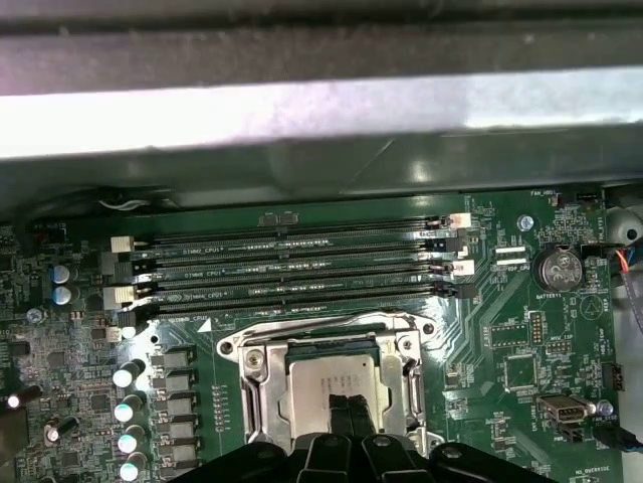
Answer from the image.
What distance separates the cpu near (337, 377) from the camera? Answer in a sentence.
Answer: The distance from the camera to the cpu near (337, 377) is 17.7 centimetres.
Could you tell me how far apart point (406, 356) and the cpu near (337, 377) really are? Answer in a sentence.
Answer: As the crow flies, point (406, 356) to the cpu near (337, 377) is 3.3 centimetres.
Find the distance between point (514, 418) and the camera. Answer in a sentence.
Answer: The distance from the camera to point (514, 418) is 19.2 centimetres.
